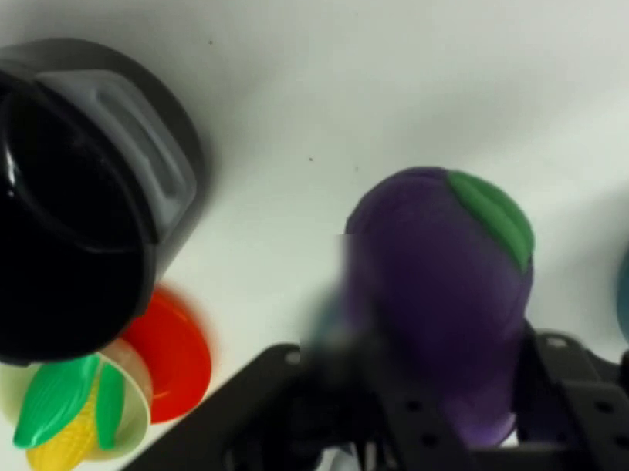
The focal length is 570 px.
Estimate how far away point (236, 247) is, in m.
0.290
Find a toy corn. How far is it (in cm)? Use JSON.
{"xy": [70, 425], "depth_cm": 27.8}
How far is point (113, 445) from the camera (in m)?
0.296
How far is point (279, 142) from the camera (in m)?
0.262
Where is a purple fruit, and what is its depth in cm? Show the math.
Location: (437, 240)
Endpoints: (339, 292), (524, 316)
Apparent size = √((524 − 339)² + (316 − 292)²) = 187 px
Actual size ≈ 4.7 cm
Depth = focal length × actual size / apparent size = 570 × 4.7 / 187 = 14.3 cm
